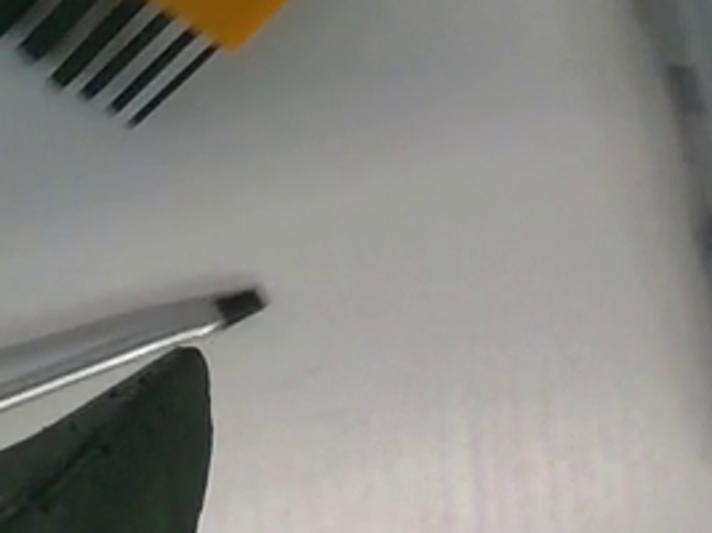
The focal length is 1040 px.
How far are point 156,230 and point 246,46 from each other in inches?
1.49

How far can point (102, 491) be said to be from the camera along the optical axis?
0.110m

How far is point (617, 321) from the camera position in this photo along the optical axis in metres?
0.225

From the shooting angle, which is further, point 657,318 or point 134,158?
point 657,318

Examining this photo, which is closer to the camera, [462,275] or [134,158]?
[134,158]

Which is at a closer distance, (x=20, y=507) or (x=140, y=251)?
(x=20, y=507)

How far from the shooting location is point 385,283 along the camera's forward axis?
0.692ft

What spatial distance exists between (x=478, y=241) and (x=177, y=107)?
0.065 metres

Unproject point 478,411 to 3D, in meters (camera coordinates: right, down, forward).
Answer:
(0.027, 0.031, 0.222)

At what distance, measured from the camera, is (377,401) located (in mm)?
215

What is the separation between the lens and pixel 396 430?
21.8cm

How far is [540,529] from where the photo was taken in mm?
231

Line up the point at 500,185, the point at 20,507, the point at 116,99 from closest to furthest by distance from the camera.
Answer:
the point at 20,507, the point at 116,99, the point at 500,185

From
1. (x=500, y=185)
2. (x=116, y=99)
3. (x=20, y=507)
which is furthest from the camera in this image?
(x=500, y=185)

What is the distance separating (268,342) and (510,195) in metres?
0.057

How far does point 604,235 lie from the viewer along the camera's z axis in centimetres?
22.0

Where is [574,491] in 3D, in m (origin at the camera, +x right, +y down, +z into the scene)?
(0.050, 0.051, 0.231)

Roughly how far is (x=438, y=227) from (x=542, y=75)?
38 millimetres

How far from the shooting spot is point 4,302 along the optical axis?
0.194 m

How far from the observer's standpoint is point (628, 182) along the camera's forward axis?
8.63 inches

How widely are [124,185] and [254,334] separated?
0.124 feet

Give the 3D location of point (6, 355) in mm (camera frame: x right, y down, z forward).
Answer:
(-62, 16, 196)

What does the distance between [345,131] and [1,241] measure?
0.065 meters
